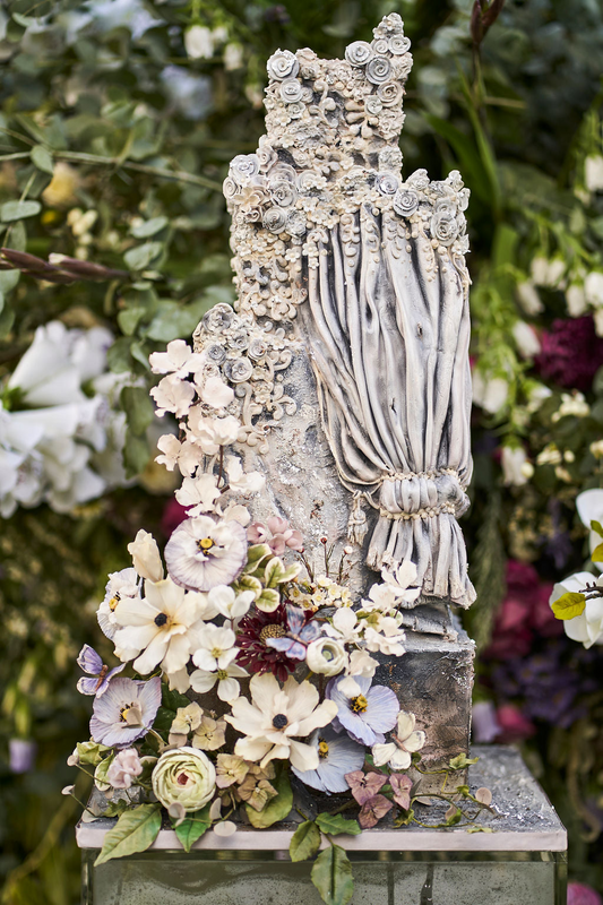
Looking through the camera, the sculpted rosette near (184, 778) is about 0.806 m away.
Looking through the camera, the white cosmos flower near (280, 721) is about 0.795 m away.
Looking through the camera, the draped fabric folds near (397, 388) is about 0.879 m away.
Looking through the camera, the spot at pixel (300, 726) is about 0.798 m away.
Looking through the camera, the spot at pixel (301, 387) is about 0.898 m away.
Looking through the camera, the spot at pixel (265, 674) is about 0.810 m away.
